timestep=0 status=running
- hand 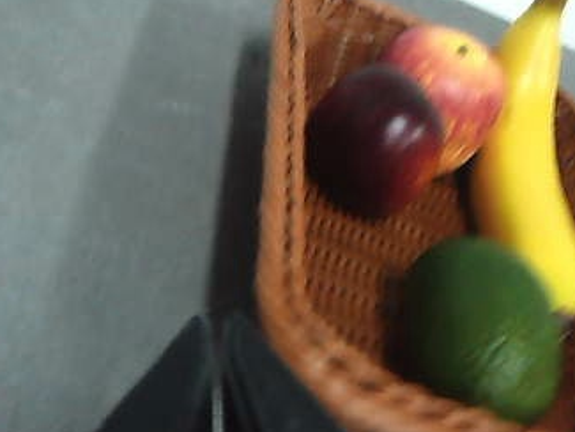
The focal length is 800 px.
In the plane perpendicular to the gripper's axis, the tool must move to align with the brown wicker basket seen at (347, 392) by 3.5 centimetres right and 7.3 centimetres down.
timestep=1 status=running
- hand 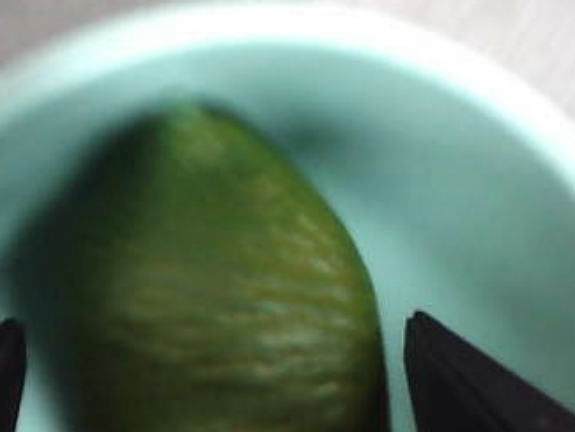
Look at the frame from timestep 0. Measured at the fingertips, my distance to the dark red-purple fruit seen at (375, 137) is 24.0 centimetres.
